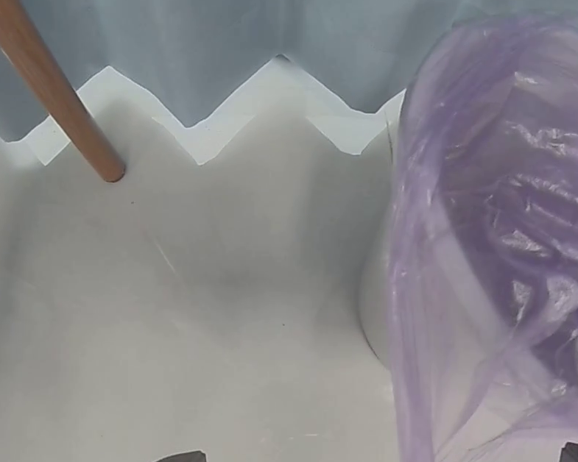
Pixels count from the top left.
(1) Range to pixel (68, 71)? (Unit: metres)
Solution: I'd say 0.378 m.
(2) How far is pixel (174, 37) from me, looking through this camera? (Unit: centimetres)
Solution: I'd say 29.1 cm.
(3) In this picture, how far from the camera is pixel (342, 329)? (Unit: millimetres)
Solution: Somewhere near 341 mm.
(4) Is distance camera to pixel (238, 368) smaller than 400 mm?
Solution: yep
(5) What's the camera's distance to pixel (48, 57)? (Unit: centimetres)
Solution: I'd say 25.1 cm.
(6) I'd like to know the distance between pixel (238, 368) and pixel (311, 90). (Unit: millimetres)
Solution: approx 320 mm
